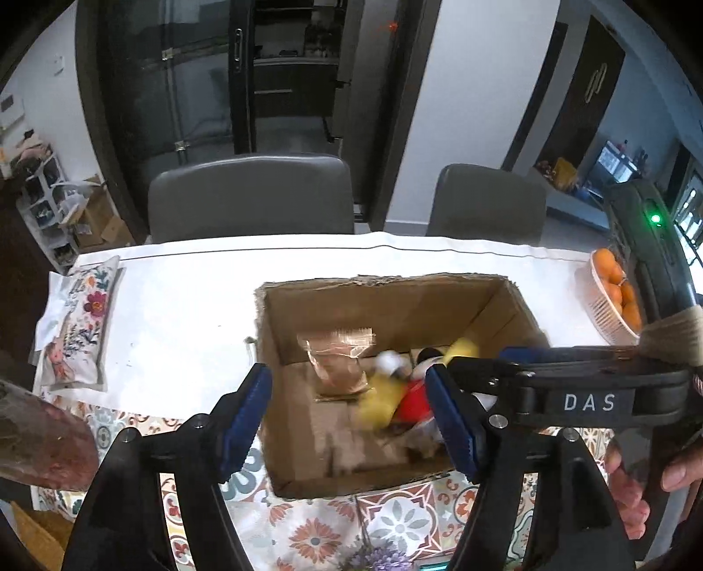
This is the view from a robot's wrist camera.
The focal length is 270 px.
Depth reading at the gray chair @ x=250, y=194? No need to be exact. 404 millimeters
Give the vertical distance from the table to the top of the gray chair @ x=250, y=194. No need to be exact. 103 millimeters
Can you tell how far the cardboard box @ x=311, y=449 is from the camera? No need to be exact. 251 millimeters
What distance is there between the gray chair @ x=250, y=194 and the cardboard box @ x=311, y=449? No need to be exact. 384 millimeters
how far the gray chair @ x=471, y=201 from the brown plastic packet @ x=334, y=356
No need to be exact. 443 millimeters
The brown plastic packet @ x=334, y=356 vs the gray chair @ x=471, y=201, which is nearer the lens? the brown plastic packet
